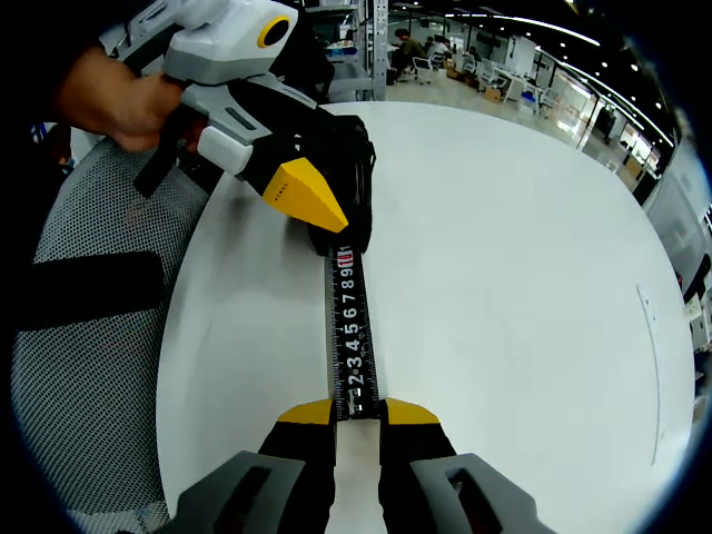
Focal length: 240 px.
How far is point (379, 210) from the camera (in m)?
0.20
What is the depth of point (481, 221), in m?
0.20
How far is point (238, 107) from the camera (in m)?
0.10
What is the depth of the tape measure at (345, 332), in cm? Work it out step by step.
Real size ~ 2.1 cm
Edge pixels: (329, 334), (369, 331)
Size in pixels = sqrt((369 - 329)**2 + (334 - 331)**2) = 40 px
Depth = focal length * real size / size in pixels = 240 * 2.1 / 40 = 12.6 cm
